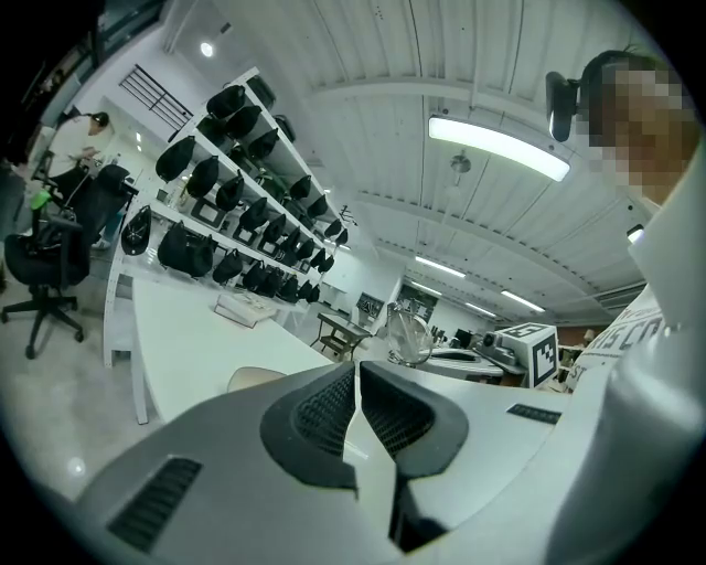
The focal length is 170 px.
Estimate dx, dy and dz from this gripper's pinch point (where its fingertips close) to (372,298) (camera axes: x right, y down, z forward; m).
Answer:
(0.464, 0.434, 4.100)

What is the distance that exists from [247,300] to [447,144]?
7.166ft

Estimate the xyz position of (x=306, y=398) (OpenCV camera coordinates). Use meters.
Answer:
(-0.019, 0.048, 0.057)

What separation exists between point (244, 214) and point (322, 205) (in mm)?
757

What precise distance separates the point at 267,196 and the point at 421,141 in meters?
1.69

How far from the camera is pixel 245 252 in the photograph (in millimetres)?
1071

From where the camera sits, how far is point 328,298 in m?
4.50

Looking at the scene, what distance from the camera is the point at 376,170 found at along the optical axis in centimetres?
222.9

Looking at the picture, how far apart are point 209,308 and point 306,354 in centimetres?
42.8

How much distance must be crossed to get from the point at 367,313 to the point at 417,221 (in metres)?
2.53

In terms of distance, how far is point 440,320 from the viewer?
13.372ft

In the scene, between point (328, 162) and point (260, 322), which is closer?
point (260, 322)

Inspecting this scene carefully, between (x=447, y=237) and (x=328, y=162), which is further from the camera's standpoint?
(x=447, y=237)

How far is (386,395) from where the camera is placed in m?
0.07

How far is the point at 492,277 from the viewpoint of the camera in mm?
3342

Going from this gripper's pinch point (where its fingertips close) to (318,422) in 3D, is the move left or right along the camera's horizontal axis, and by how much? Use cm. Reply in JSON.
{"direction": "left", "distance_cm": 2.4}

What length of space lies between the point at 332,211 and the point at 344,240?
42.6 centimetres

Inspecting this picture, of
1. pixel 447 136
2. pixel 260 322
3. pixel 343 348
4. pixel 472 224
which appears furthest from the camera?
pixel 472 224

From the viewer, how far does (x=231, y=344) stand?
16.42 inches

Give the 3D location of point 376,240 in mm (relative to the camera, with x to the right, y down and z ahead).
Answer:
(599, -1035, 4271)

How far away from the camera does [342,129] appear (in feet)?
5.58

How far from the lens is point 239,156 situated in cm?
86.7

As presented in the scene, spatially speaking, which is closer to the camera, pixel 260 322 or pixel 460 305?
pixel 260 322

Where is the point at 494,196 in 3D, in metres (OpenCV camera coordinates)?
(1.736, -1.018, 1.564)

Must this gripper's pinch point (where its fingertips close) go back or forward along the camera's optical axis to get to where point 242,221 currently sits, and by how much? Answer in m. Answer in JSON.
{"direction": "forward", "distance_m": 0.849}

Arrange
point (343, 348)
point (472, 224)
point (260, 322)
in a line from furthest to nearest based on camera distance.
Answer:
point (472, 224), point (343, 348), point (260, 322)

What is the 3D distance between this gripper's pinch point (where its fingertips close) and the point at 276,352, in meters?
0.54
